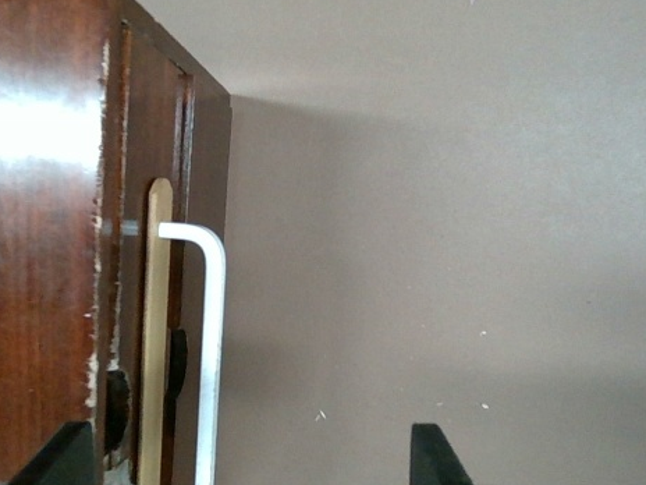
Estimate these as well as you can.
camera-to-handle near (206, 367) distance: 25.5cm
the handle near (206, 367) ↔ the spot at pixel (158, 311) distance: 3.6cm
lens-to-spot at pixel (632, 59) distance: 38.5cm
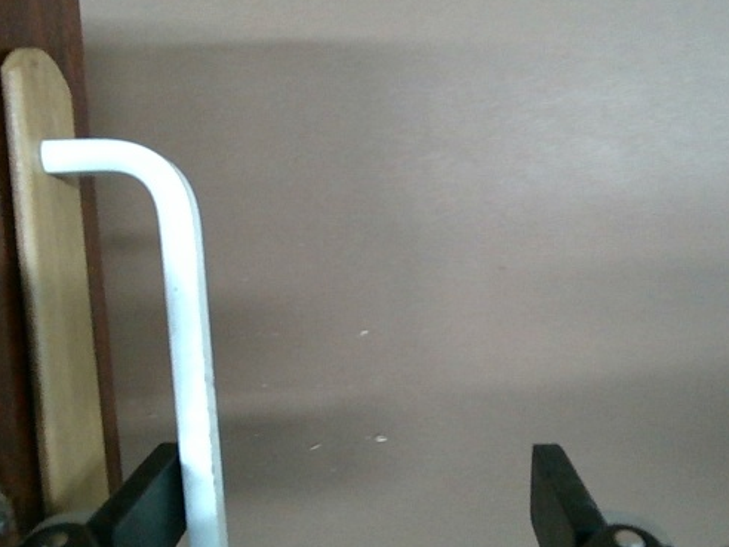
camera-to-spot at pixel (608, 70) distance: 27.7cm
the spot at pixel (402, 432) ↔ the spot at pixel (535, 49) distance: 20.1cm
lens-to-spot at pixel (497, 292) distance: 28.4cm
